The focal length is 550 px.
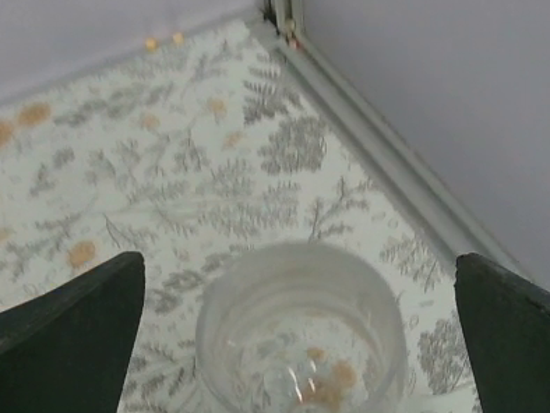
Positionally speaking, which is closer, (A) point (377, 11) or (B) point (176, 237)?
(B) point (176, 237)

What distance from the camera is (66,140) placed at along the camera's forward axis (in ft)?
1.518

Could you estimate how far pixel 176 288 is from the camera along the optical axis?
14.53 inches

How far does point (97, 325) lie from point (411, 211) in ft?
1.011

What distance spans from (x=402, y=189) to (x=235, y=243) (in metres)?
0.132

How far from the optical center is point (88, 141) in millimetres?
459

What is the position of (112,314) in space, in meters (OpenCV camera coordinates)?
(-0.038, 0.025, 0.129)

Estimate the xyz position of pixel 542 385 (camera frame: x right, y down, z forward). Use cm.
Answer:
(4.7, 3.2, 9.4)

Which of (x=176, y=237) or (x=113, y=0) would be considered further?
(x=113, y=0)

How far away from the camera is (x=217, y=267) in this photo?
1.233ft

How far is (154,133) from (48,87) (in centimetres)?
12.8

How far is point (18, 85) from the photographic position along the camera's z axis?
514 millimetres

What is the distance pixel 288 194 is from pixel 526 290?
0.302 meters

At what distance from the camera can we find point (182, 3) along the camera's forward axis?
54.1cm

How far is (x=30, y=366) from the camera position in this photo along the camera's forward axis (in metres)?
0.091

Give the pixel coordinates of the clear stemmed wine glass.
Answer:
(299, 362)

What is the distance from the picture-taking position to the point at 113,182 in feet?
1.411

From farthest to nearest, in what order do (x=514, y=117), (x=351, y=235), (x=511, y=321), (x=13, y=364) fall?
(x=351, y=235) > (x=514, y=117) > (x=511, y=321) > (x=13, y=364)
